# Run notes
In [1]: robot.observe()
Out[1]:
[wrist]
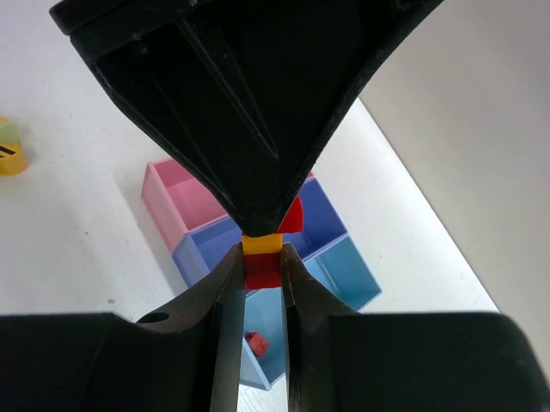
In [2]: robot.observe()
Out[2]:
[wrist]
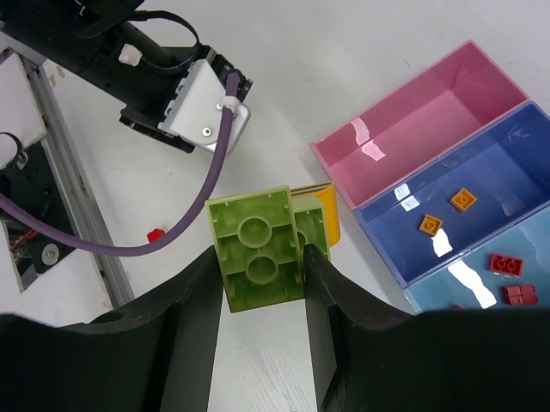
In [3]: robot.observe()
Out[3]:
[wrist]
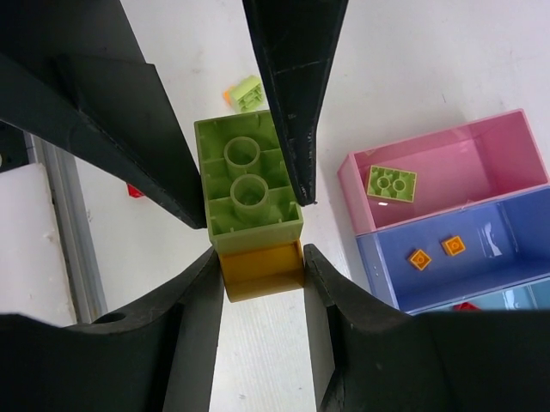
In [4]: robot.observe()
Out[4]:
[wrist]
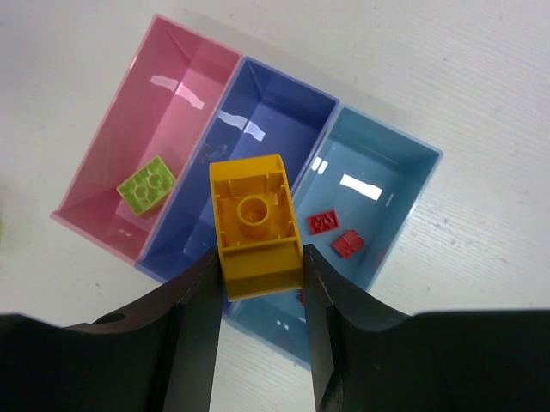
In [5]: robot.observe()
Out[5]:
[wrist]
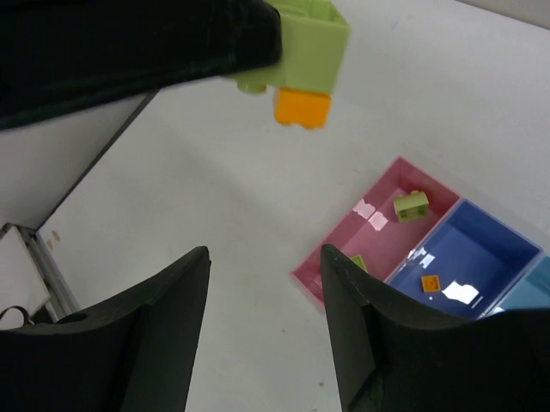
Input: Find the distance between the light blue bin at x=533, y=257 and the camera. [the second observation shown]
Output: 11.8 inches
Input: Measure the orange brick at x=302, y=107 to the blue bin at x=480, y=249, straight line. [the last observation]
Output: 12.9 inches
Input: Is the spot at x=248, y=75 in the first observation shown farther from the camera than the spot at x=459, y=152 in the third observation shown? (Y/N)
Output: N
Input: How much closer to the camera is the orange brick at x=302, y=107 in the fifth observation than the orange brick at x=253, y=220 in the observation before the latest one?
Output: 1.6 inches
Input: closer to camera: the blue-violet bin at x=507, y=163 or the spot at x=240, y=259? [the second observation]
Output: The spot at x=240, y=259
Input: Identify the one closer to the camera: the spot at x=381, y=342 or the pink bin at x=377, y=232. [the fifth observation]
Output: The spot at x=381, y=342
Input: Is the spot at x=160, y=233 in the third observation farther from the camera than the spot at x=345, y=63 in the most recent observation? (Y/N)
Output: N
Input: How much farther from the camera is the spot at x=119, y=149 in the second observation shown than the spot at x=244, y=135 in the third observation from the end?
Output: 13.5 inches
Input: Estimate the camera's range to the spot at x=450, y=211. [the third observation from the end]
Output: 11.6 inches
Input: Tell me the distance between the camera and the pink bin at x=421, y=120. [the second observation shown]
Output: 14.0 inches
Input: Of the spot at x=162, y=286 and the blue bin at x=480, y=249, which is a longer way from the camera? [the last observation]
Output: The blue bin at x=480, y=249
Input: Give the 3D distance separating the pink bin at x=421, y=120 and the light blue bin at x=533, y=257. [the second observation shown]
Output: 6.6 inches
